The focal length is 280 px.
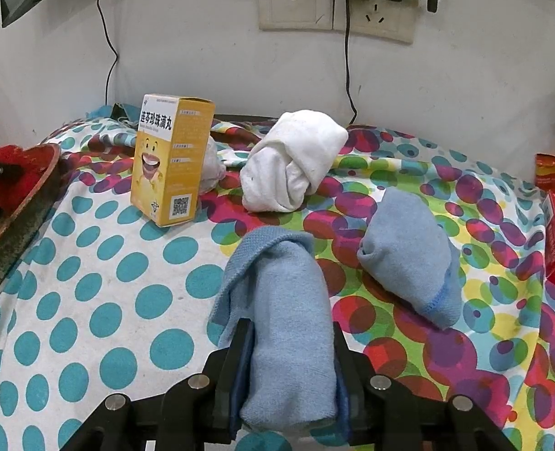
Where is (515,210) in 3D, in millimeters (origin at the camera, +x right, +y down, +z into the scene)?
(224, -23, 195)

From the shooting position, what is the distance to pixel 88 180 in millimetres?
249

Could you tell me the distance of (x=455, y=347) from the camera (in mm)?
119

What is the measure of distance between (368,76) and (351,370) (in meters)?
0.301

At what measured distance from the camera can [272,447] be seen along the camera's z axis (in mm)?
92

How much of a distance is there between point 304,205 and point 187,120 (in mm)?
103

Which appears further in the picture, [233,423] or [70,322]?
[70,322]

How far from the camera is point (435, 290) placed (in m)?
0.121

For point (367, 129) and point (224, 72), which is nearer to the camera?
point (367, 129)

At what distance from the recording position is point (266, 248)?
4.49 inches

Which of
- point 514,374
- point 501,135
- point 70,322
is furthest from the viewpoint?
point 501,135

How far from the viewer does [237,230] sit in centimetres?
19.1

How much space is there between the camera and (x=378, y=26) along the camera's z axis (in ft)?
0.741

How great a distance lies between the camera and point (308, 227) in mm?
191

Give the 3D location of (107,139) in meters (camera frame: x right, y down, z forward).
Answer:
(-0.213, -0.114, 0.296)

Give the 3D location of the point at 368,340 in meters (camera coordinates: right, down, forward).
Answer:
(0.046, 0.058, 0.128)

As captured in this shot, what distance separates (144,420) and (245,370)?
0.037 meters

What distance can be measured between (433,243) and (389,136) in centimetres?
19.8

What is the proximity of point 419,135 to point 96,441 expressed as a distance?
1.203 feet

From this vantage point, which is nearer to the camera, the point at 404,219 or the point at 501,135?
the point at 404,219

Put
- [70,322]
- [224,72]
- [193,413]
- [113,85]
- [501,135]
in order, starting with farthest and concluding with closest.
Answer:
[113,85], [224,72], [501,135], [70,322], [193,413]

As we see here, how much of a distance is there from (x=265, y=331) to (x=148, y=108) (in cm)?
16.6

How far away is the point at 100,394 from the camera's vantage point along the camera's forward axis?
0.346 ft
